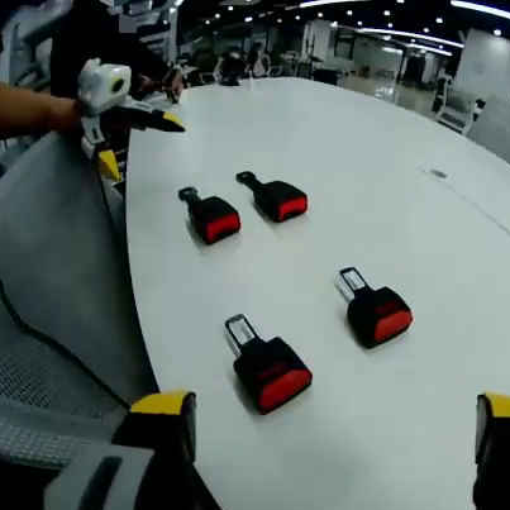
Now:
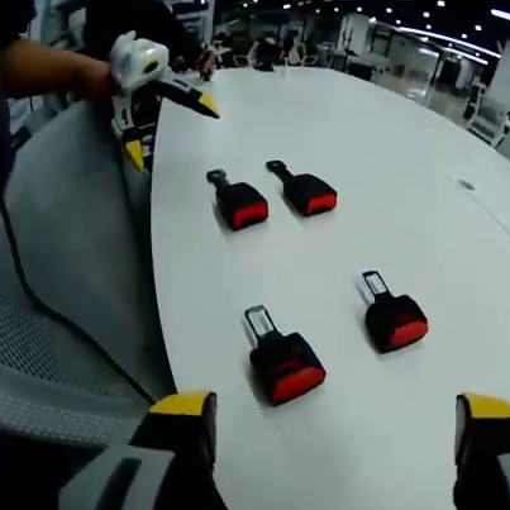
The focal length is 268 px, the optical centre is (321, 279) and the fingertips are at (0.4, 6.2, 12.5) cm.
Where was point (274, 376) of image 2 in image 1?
[260, 383]
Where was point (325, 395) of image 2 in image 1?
[314, 396]
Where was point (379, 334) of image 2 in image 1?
[362, 329]
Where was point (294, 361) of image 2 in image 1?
[278, 366]
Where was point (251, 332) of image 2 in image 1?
[232, 341]
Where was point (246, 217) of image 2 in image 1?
[219, 229]
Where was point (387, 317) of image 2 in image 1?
[369, 311]
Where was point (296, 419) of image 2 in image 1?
[287, 424]
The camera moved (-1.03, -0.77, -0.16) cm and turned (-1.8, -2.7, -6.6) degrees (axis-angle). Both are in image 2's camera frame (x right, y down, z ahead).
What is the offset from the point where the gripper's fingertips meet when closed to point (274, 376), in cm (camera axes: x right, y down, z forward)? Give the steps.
In image 1: (260, 383)
Lens distortion: too large to triangulate
Depth by eye ~ 18.4 cm
Right of the camera ~ -3.4 cm
Down from the camera ~ 7.1 cm
Offset = (right, down, depth) - fingertips = (-3.4, 7.1, 18.4) - (0.4, 6.2, 12.5) = (-3.8, 0.9, 5.9) cm
Would the fingertips close on that exact spot? no
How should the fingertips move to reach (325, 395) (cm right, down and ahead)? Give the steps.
In image 1: (314, 396)
Lens distortion: too large to triangulate
Depth by eye ~ 20.5 cm
Right of the camera ~ 0.3 cm
Down from the camera ~ 9.5 cm
Offset = (right, down, depth) - fingertips = (0.3, 9.5, 20.5) - (0.4, 6.2, 12.5) = (-0.1, 3.3, 8.0) cm
Would the fingertips close on that exact spot? no
